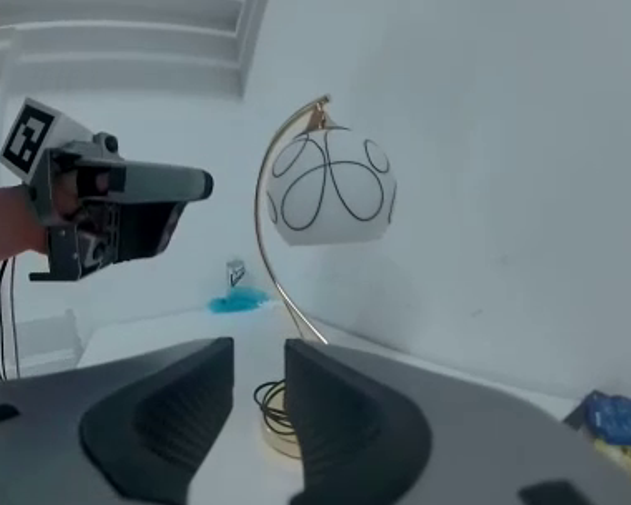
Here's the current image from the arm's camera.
Give me the direct distance from the lamp shade at (329, 185) to the surface at (454, 80). Answer in mm. Number only.
302
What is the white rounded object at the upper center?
A lamp shade with dark looping lines.
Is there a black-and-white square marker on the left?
Yes, there is a black-and-white square marker on the left.
What is the depth value of the surface at (475, 301)? Answer in mm. Number only.
375
Estimate the distance between the camera and the surface at (454, 80). Answer in mm. Number only.
318
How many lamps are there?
There is one lamp.
